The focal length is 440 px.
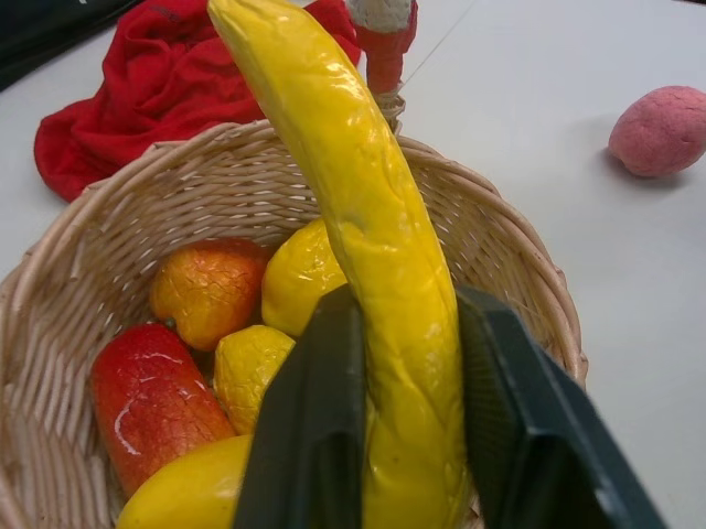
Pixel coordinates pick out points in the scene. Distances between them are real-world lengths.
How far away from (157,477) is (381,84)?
0.169 meters

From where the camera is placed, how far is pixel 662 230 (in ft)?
0.919

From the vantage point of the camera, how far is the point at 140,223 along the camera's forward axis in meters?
0.202

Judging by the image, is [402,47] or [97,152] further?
[97,152]

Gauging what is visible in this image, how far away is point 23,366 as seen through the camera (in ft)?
0.532

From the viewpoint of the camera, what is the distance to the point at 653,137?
11.22 inches

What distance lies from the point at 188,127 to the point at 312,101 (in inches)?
10.88

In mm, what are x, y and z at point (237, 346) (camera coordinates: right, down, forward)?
(-50, 36, 192)

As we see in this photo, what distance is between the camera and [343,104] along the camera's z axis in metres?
0.086

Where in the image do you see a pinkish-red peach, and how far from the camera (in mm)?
[662, 131], 282 mm

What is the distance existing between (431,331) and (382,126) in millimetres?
42

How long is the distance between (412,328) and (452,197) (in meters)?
0.140

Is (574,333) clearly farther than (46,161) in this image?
No

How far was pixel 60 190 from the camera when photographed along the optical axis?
0.320 metres

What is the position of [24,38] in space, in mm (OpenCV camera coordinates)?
(-305, -213, 406)

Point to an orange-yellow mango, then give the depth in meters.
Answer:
(211,289), 0.208 meters

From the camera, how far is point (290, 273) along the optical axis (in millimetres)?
205

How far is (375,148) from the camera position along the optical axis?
0.085 m

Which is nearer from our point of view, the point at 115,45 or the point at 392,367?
the point at 392,367
